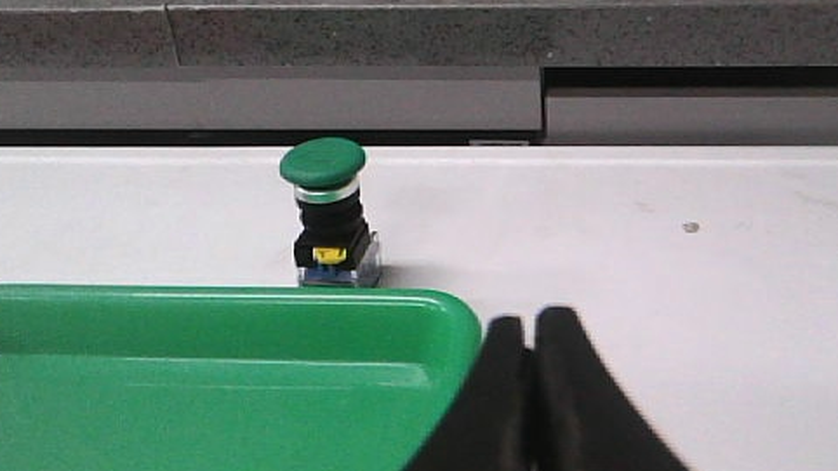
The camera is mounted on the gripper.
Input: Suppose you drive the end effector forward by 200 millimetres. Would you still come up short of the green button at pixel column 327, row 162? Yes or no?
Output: yes
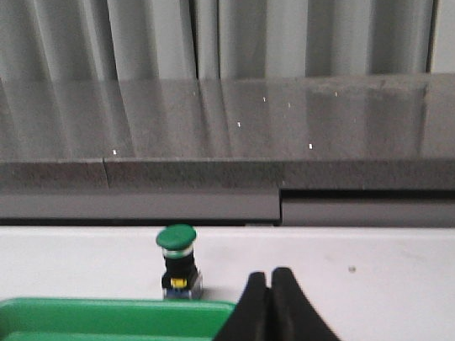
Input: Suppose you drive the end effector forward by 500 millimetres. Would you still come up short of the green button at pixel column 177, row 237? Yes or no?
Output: no
